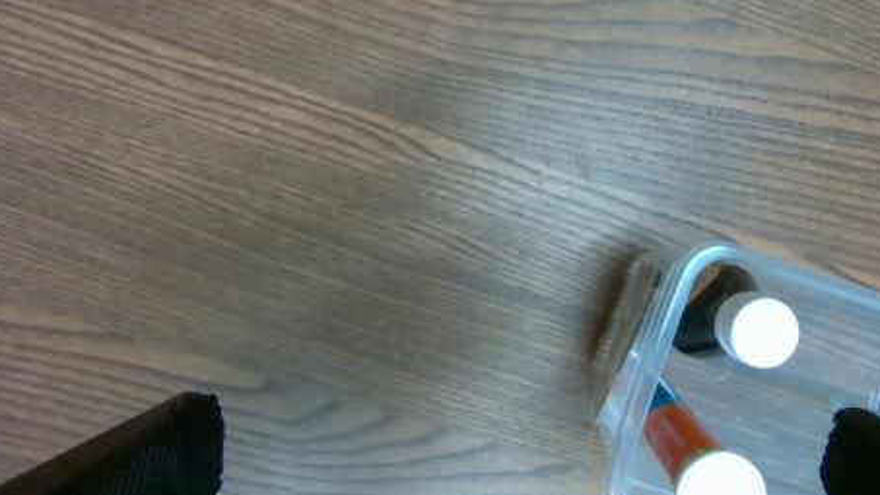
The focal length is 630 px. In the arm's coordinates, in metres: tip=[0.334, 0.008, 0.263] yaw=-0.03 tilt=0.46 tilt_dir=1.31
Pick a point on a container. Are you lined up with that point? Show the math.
Container: at (766, 408)
Spot straight below the gripper: (466, 262)
Offset right in the image ≈ 0.183 m
Offset up in the image ≈ -0.090 m
Image right, in the arm's axes = (cos(yaw), sin(yaw)) = (cos(-0.03), sin(-0.03)) = (1.000, -0.030)
Image up, in the arm's axes = (-sin(yaw), cos(yaw)) = (0.030, 1.000)
Move = offset right × image right + offset up × image up = 0.183 × (1.000, -0.030) + (-0.090) × (0.030, 1.000) = (0.180, -0.095) m
New position = tip + move = (0.334, 0.008) + (0.180, -0.095) = (0.514, -0.087) m
Length of the move = √(0.180² + (-0.095)²) = 0.204 m
Lined up (within 0.02 m)? 0.204 ≥ 0.02, so no
